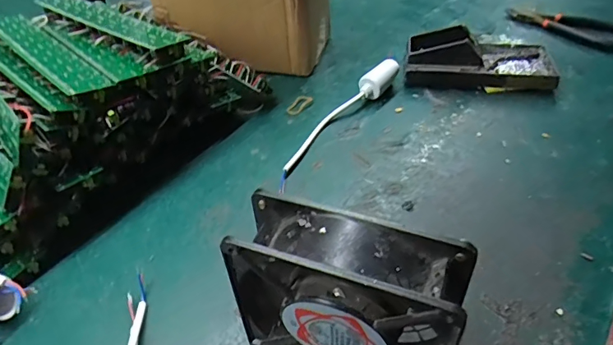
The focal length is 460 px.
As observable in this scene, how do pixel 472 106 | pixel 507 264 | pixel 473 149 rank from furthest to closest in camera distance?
pixel 472 106 → pixel 473 149 → pixel 507 264

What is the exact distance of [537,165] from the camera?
1.378 ft

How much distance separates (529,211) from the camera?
38.3 centimetres

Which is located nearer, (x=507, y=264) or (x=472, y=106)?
(x=507, y=264)

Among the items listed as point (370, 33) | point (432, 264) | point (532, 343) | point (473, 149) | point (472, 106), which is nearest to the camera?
point (432, 264)

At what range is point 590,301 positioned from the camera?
1.046ft

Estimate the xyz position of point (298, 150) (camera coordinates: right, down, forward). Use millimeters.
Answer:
(-8, -21, 443)

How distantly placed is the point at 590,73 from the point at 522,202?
0.773ft

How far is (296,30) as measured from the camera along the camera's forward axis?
50.6cm

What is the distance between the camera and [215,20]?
519 mm

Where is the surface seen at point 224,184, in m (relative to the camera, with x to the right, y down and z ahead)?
(-0.076, 0.011, 0.423)

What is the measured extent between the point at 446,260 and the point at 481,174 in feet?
0.719

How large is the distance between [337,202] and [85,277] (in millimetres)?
213

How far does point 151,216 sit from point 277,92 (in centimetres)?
21.0

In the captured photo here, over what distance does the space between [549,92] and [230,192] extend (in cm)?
35.3

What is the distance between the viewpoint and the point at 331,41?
1.999 ft

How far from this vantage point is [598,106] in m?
0.495

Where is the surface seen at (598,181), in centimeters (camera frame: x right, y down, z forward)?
(25.6, 0.8, 40.0)

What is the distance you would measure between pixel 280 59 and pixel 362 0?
9.40 inches

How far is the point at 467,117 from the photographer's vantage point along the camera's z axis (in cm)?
47.1

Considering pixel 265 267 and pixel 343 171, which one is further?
pixel 343 171

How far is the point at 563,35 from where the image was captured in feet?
1.867

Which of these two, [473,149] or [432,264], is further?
[473,149]
